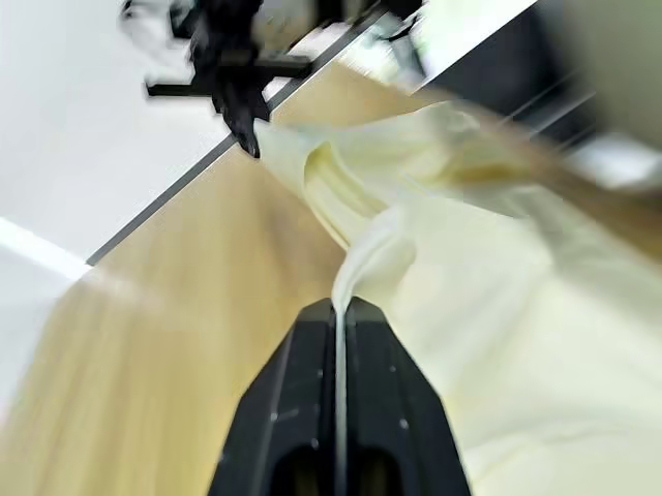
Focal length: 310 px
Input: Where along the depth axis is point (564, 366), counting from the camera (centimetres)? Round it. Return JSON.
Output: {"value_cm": 18}
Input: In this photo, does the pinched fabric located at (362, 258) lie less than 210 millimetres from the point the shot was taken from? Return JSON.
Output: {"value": true}
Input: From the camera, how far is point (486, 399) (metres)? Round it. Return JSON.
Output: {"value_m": 0.19}
